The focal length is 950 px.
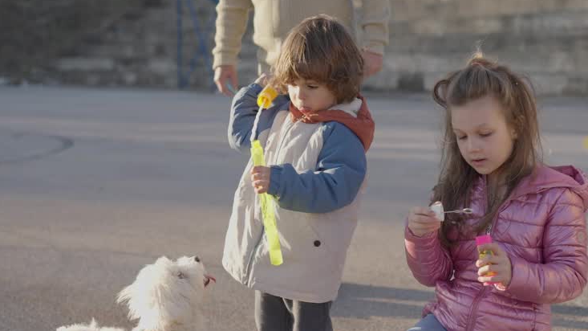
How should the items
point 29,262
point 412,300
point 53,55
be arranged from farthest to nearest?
1. point 53,55
2. point 29,262
3. point 412,300

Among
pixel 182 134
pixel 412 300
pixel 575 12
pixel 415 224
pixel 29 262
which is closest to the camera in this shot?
pixel 415 224

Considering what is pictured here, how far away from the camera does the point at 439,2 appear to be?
72.3 feet

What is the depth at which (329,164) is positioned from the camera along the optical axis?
3362 millimetres

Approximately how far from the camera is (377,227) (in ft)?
23.2

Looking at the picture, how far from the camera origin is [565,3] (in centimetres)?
1989

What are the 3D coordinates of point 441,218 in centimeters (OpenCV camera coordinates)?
(47, 17, 300)

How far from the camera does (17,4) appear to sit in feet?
104

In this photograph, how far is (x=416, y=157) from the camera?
10548 millimetres

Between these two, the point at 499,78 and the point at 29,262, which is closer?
the point at 499,78

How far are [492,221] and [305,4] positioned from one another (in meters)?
1.87

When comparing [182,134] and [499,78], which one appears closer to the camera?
[499,78]

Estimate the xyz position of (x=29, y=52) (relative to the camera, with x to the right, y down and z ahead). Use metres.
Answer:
(-7.70, -3.27, 28.50)

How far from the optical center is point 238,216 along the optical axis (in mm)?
3644

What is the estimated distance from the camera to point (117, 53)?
1067 inches

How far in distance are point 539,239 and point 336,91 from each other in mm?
882

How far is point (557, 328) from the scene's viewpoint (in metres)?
4.60

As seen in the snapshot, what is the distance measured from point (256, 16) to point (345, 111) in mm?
1522

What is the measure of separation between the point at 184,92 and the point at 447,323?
62.9 feet

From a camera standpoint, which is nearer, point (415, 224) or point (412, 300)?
point (415, 224)

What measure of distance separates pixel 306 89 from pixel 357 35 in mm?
1789

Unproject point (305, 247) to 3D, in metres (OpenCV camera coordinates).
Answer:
(0.04, 0.30, 3.46)

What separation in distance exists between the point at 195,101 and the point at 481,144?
16.4 meters
